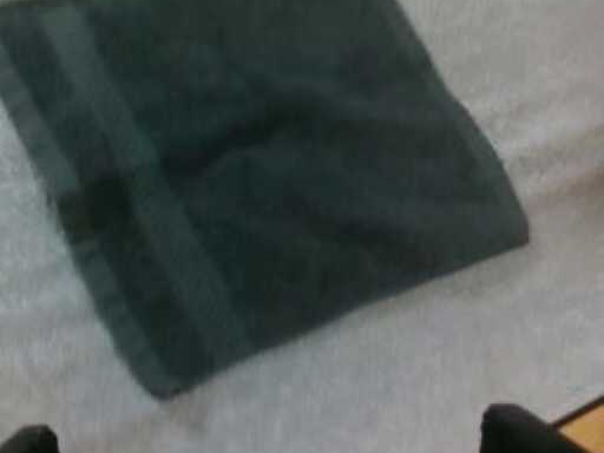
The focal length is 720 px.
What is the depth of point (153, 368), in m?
0.416
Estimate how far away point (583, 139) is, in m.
0.517
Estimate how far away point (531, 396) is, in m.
0.455
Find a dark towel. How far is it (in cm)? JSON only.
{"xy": [258, 158], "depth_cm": 46.5}
